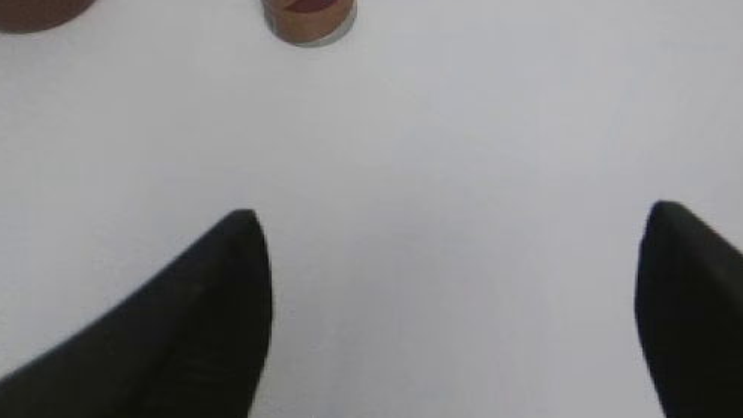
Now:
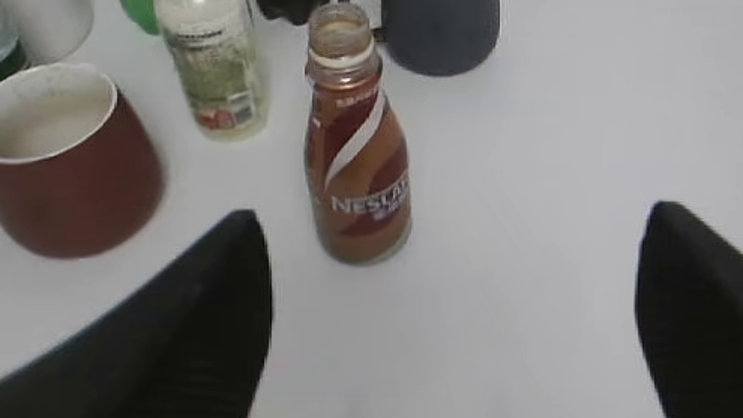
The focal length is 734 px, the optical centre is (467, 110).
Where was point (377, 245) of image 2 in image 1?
[324, 24]
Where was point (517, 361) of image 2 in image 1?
[452, 130]
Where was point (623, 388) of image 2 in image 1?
[546, 152]
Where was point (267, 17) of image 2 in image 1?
out of view
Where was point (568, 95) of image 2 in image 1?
out of view
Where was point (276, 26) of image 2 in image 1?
out of view
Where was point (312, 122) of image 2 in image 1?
out of view
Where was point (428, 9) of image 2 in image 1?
out of view
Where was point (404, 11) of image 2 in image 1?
out of view
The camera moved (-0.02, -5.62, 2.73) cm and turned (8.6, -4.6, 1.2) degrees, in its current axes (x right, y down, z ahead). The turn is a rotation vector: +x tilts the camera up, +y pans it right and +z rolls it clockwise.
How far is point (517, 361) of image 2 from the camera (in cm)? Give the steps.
In image 1: (452, 130)
Lens distortion: small
With the camera's turn undone = (452, 130) rotated by (-8.6, 4.6, -1.2) degrees = (513, 241)
Parallax in y = 241 - 361 = -120 px
Pixels from centre = 241 - 110 = 131 px
Depth = (focal length · move down - pixels from centre · move ahead) / parallax = (734 · (-5.62) - 131 · 2.73) / (-120) = (-4125.08 - 357.63) / (-120) = -4482.71 / (-120) = 37.4 cm
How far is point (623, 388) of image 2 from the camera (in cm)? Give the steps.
In image 1: (546, 152)
Lens distortion: small
With the camera's turn undone = (546, 152) rotated by (-8.6, 4.6, -1.2) degrees = (611, 263)
Parallax in y = 263 - 388 = -125 px
Pixels from centre = 263 - 110 = 153 px
Depth = (focal length · move down - pixels from centre · move ahead) / parallax = (734 · (-5.62) - 153 · 2.73) / (-125) = (-4125.08 - 417.69) / (-125) = -4542.77 / (-125) = 36.3 cm
